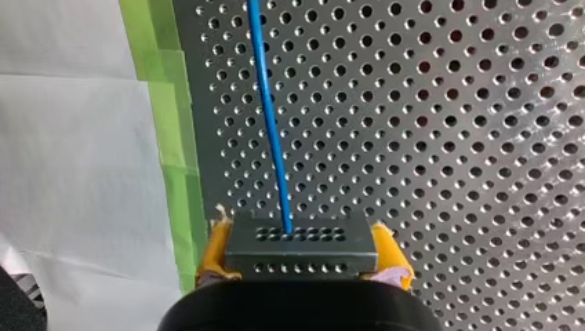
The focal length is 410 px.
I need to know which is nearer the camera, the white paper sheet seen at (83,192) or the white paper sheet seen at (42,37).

the white paper sheet seen at (42,37)

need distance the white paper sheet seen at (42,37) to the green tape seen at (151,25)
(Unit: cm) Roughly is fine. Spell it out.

twelve centimetres

